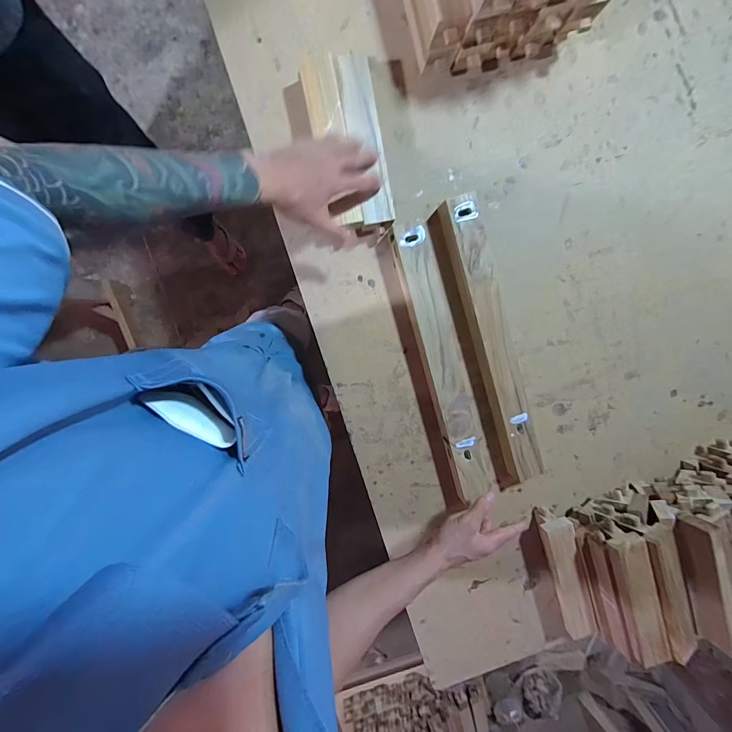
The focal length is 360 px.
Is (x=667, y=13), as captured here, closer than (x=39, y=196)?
No

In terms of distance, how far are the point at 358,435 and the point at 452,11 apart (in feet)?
1.908

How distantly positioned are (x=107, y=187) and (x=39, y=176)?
0.134 feet

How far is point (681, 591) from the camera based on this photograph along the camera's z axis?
535 mm

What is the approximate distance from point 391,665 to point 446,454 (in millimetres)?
1524

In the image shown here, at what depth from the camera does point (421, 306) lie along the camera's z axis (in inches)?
20.69

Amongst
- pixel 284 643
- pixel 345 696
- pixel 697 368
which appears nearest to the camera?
pixel 284 643

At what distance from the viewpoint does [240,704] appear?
0.482 feet

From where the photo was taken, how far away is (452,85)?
0.529m

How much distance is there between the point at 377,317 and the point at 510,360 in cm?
21.6

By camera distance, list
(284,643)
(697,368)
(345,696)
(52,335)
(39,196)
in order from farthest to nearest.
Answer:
(345,696)
(52,335)
(697,368)
(39,196)
(284,643)

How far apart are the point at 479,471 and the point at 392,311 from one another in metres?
0.290

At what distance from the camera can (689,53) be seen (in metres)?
0.552

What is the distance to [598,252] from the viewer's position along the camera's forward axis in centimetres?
58.9

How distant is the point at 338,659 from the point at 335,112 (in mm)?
679

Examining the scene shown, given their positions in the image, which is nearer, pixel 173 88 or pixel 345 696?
pixel 173 88

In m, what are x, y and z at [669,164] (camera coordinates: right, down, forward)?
(0.489, -0.326, 0.576)

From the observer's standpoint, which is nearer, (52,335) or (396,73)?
(396,73)

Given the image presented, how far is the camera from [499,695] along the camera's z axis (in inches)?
62.71

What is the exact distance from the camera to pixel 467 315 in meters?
0.576

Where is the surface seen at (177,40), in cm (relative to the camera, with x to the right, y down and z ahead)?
(-63.3, -109.2, 119.7)

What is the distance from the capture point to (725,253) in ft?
2.005

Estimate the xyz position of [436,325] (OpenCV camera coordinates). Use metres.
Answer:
(0.105, -0.061, 0.531)
